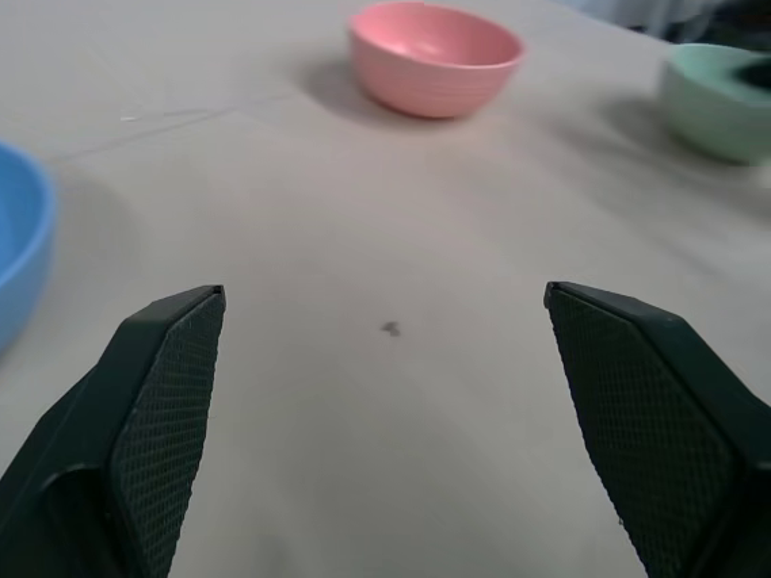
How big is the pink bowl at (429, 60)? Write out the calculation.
True size ≈ 11.4 cm
Opposite edges: (351, 41), (506, 80)
Size in pixels = √((506 - 351)² + (80 - 41)²) = 160 px
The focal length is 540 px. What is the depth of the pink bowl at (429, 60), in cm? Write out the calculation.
Distance = focal length × true size / size in pixels = 540 × 11.4 / 160 = 38.5 cm
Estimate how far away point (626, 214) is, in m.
0.346
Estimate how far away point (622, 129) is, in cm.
44.1
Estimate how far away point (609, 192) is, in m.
0.363
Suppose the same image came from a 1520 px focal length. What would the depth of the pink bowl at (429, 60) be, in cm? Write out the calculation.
Distance = focal length × true size / size in pixels = 1520 × 11.4 / 160 = 108.3 cm
